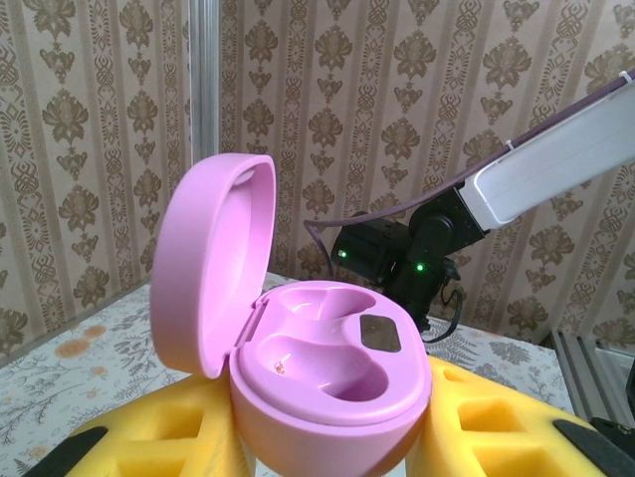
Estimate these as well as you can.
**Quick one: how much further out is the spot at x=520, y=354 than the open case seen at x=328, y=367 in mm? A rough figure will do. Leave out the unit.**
536

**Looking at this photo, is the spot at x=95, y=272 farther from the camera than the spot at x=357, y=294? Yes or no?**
Yes.

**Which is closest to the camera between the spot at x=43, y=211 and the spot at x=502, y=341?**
spot at x=43, y=211

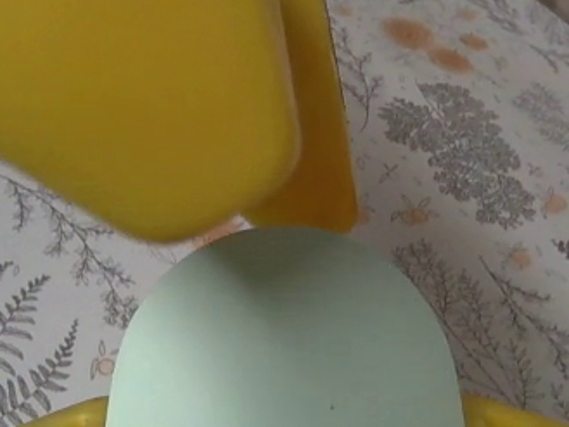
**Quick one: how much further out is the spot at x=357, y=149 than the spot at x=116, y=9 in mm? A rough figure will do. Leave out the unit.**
381

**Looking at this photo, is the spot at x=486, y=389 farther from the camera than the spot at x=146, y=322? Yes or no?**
Yes.

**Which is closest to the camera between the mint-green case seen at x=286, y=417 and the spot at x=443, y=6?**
mint-green case seen at x=286, y=417

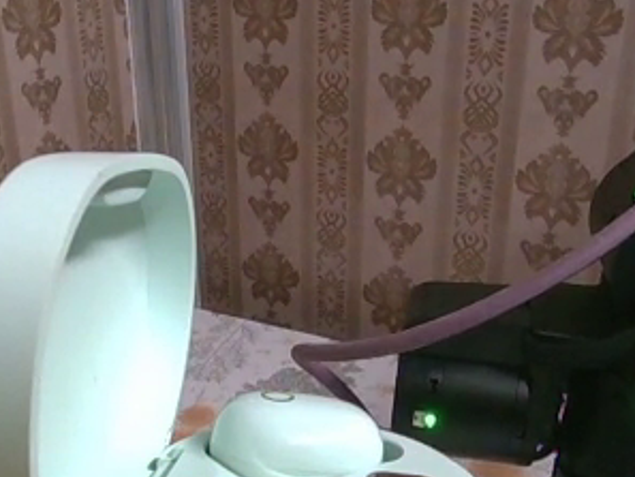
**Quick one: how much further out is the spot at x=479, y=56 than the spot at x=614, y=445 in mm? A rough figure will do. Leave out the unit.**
403

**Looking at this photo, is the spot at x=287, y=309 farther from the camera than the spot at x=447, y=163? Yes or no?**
Yes.

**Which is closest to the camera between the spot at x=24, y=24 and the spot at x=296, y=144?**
spot at x=24, y=24

